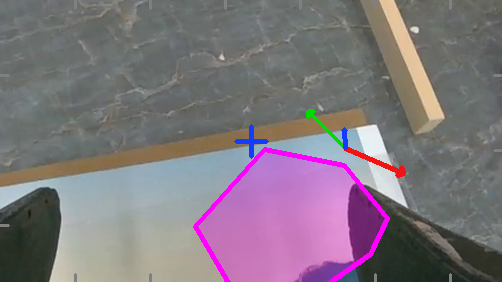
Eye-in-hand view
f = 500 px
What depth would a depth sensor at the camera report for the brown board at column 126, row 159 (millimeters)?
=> 322mm
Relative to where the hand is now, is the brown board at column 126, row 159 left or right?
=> Left
